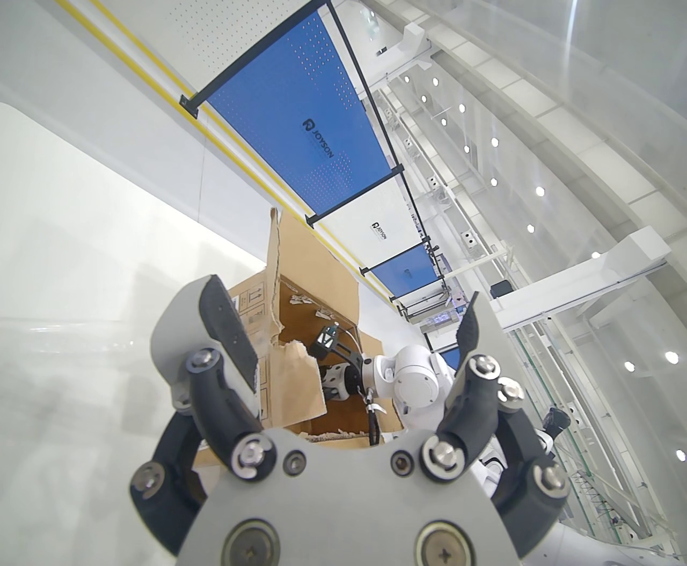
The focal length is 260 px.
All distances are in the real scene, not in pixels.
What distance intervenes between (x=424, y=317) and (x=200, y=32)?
617.3cm

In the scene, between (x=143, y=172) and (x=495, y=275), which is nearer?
(x=143, y=172)

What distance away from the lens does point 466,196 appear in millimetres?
8443

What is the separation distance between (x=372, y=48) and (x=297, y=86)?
871.7cm

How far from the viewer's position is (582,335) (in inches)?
284.62

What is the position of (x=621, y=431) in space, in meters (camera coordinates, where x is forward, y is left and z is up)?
(5.998, -7.130, -3.897)

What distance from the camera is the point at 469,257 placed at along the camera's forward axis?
7.80 m

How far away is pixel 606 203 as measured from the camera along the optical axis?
6072 millimetres

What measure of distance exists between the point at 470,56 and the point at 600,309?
28.898 feet

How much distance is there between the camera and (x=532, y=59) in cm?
651.6

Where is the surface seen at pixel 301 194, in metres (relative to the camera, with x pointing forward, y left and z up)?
(2.617, 0.496, 0.912)

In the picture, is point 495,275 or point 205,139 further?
point 495,275

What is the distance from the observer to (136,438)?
28.2cm

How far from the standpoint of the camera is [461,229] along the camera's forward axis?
799.8 cm

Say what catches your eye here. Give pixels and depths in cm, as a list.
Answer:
- box (315, 289): 49.0 cm

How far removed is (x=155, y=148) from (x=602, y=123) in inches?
359.29

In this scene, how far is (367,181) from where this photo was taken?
2.64 metres

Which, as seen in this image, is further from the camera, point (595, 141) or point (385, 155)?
point (595, 141)
